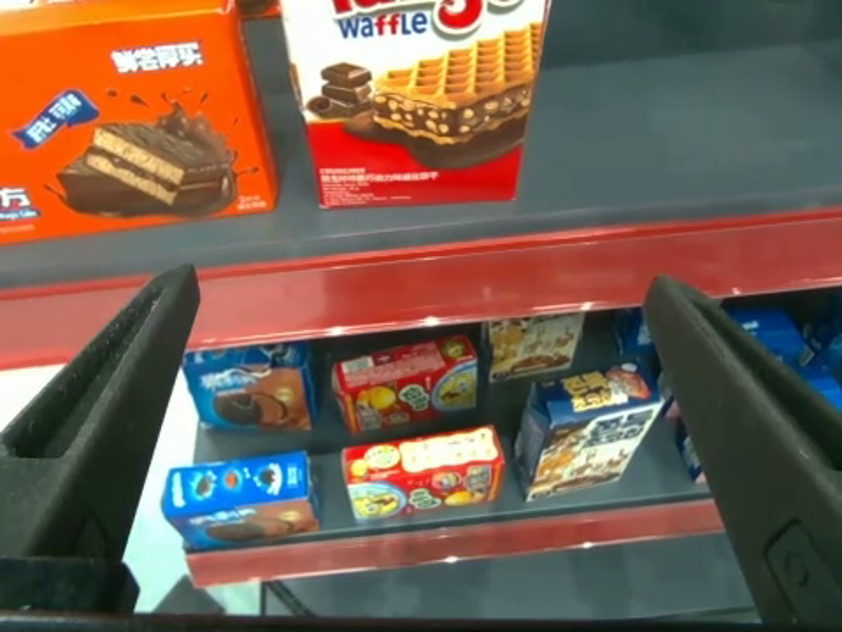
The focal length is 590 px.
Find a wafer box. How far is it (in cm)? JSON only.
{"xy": [418, 88], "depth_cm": 21.6}
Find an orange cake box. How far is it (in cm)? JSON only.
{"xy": [60, 143], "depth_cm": 22.3}
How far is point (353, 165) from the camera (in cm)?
24.2
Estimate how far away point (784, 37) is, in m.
0.35
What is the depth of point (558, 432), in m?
0.47
